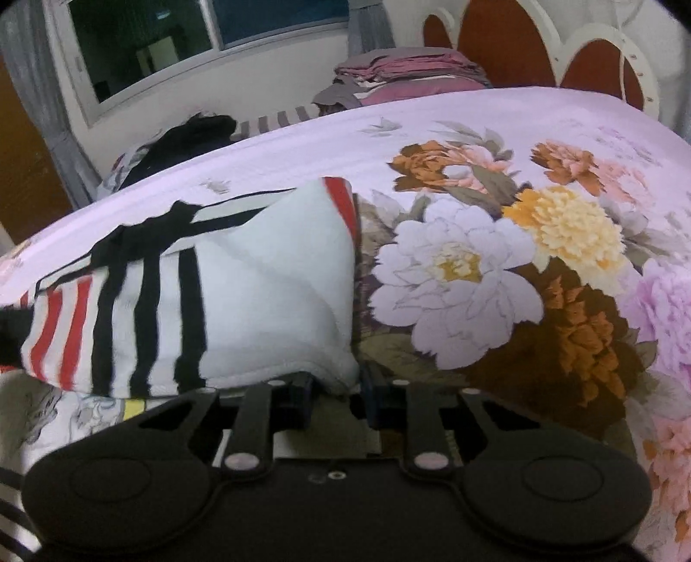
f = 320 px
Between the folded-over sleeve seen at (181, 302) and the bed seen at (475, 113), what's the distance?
441 millimetres
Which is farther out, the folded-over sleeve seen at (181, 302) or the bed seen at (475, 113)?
the bed
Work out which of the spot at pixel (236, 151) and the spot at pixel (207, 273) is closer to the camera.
the spot at pixel (207, 273)
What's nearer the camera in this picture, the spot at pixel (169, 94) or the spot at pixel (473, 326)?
the spot at pixel (473, 326)
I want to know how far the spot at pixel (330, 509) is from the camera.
45 millimetres
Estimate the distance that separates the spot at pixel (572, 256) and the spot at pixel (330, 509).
236 millimetres
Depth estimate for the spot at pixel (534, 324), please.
167 millimetres
